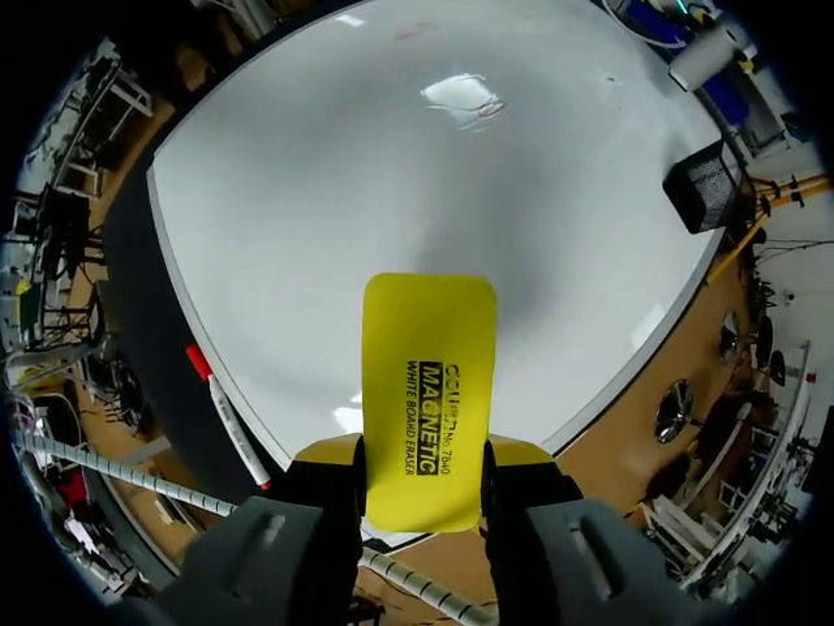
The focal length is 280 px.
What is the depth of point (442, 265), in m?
0.195
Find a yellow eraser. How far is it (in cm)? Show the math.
Pixel: (426, 325)
Endpoints: (362, 402), (490, 402)
Span in the image = 490 − 362 = 128 px
Actual span ≈ 4.4 cm
Depth = focal length × actual span ÷ span in the image = 280 × 4.4 ÷ 128 = 9.6 cm
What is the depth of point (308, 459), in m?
0.076
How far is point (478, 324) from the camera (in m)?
0.093
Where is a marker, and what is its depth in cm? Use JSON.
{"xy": [250, 459], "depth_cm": 19.7}
